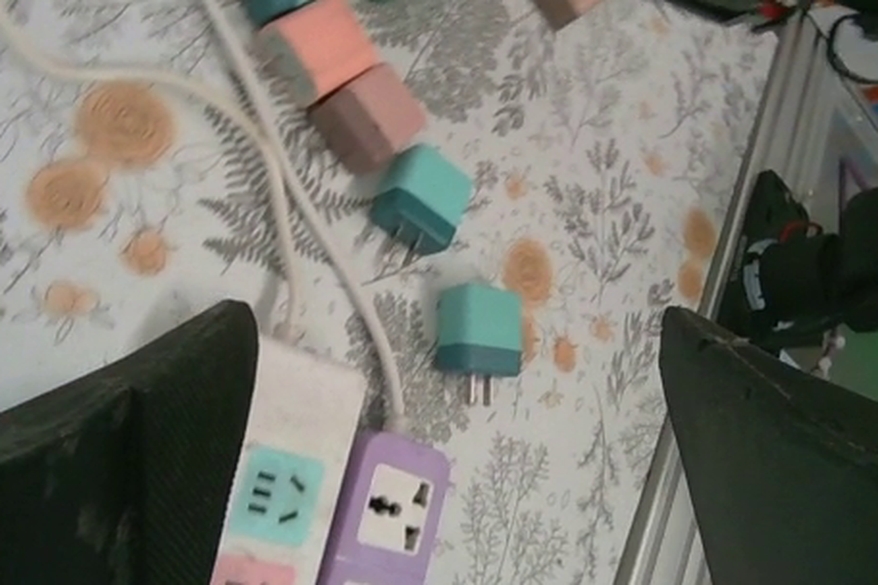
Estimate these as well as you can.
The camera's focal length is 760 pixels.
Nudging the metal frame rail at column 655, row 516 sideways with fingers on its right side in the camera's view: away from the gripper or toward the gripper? toward the gripper
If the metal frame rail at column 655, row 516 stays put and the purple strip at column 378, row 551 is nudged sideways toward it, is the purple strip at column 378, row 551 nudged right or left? right
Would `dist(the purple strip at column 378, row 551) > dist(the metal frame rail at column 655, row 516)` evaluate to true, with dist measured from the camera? no
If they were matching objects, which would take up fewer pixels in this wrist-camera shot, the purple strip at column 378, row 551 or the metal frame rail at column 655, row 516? the metal frame rail
